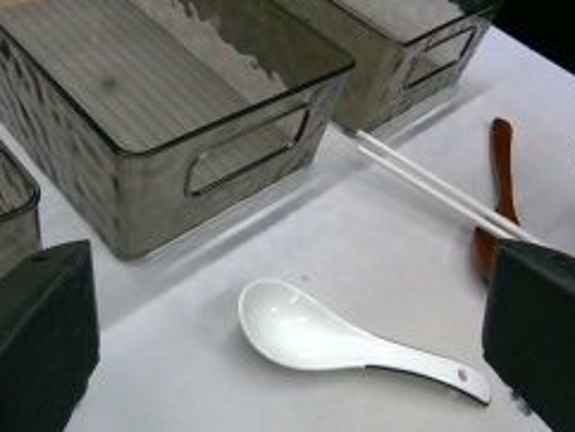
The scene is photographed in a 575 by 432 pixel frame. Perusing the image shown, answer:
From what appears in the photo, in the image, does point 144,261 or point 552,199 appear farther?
point 552,199

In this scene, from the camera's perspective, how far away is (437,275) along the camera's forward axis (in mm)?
310

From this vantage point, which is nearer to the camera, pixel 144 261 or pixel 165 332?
pixel 165 332

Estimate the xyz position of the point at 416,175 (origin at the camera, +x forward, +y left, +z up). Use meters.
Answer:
(0.366, -0.088, 0.028)

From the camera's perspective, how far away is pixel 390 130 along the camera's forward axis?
0.392 m

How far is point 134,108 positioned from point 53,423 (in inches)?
11.23

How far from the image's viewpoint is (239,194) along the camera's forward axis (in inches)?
11.68

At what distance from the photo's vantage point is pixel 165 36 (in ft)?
1.295

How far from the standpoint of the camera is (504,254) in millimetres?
92

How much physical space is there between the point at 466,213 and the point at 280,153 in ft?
0.416

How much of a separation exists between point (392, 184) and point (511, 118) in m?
0.158

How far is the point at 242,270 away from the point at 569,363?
208 mm

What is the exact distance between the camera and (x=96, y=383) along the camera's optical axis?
0.217 meters

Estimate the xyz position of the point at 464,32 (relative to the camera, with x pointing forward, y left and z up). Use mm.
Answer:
(386, -126, 132)

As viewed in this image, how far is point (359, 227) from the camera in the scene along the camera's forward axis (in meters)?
0.319

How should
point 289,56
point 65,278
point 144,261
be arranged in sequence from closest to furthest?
point 65,278 → point 144,261 → point 289,56

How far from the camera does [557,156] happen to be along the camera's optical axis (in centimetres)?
42.4

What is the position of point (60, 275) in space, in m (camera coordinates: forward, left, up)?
(0.080, 0.036, -0.009)

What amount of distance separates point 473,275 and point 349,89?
0.146 m

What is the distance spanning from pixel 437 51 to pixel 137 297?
0.264 metres

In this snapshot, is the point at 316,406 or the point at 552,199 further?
the point at 552,199

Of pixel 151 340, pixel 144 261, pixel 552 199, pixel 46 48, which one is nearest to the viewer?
pixel 151 340

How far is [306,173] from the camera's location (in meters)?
0.339
